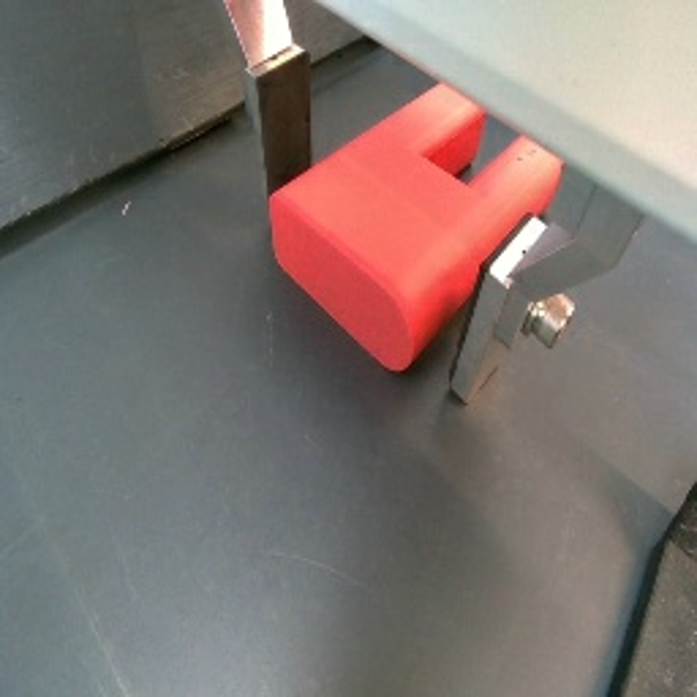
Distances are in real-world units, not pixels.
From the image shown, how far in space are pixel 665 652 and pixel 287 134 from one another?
0.156m

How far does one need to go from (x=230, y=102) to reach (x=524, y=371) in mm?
160

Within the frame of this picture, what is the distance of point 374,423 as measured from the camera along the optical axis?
12.4cm

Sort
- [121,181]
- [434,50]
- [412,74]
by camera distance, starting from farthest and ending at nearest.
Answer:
[412,74] > [121,181] > [434,50]

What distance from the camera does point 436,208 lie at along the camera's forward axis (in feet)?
0.450

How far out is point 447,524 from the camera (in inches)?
4.29

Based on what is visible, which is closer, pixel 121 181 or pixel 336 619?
pixel 336 619

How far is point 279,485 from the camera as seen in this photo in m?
0.114

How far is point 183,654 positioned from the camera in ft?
0.304

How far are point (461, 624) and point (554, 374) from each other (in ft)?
0.226

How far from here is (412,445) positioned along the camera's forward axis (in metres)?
0.121

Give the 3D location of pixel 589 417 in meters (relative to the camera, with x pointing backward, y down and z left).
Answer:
(-0.126, 0.015, -0.074)

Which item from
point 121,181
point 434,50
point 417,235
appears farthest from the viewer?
point 121,181

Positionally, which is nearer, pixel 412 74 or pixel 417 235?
pixel 417 235

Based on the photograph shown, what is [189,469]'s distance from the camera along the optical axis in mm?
115

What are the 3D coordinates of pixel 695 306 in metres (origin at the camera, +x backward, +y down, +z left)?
(-0.152, -0.012, -0.128)

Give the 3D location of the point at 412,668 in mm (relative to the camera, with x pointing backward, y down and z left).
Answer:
(-92, 52, -16)

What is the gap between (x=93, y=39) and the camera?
6.70 inches

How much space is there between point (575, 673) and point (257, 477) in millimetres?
82

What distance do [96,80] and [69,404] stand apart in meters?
0.106

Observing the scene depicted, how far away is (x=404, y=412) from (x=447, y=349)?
0.081 ft

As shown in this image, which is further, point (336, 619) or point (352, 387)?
point (352, 387)

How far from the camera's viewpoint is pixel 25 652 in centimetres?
9.2
